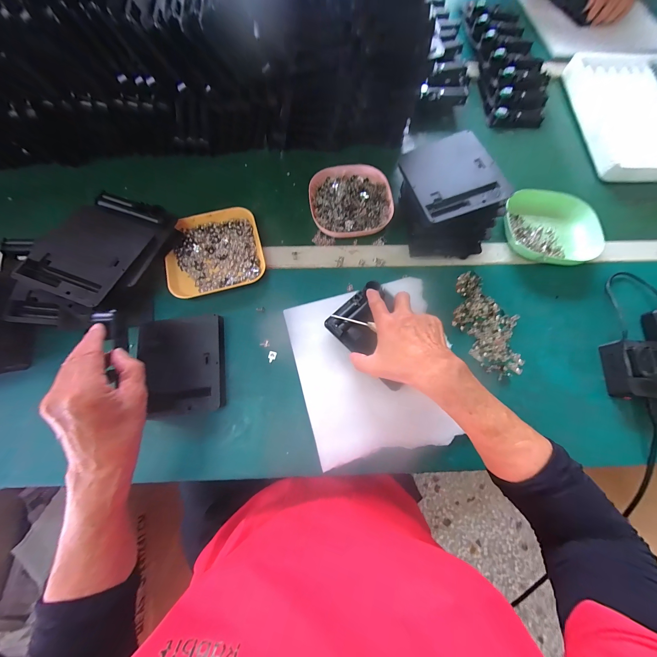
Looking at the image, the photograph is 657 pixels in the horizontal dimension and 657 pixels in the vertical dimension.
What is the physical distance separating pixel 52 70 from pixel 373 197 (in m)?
0.485

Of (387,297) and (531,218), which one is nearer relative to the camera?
(387,297)

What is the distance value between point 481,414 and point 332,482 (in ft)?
0.798

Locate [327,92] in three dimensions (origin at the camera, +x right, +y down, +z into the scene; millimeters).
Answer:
(-2, -374, 445)

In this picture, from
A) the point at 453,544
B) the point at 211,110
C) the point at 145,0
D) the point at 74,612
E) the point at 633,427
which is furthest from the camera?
the point at 453,544

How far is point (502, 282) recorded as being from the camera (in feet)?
1.499

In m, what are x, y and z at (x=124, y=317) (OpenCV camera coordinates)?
(-0.281, -0.016, 0.387)

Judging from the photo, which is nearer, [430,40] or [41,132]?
[430,40]

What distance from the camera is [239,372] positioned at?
0.400 meters

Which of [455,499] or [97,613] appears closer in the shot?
[97,613]

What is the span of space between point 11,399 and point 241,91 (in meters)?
0.543

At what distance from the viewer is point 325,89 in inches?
17.36

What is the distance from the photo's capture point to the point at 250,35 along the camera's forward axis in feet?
1.216

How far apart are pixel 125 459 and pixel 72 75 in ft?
1.725

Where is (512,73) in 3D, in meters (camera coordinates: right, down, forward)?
(0.342, -0.473, 0.520)

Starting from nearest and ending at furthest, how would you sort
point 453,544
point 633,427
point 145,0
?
1. point 145,0
2. point 633,427
3. point 453,544

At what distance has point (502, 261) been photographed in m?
0.462

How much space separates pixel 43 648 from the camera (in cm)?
22.8

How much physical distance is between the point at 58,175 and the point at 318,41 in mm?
519

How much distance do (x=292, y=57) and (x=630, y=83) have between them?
2.227ft

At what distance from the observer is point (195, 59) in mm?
378

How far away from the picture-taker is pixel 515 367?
1.334 ft

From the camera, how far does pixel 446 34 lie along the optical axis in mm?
559
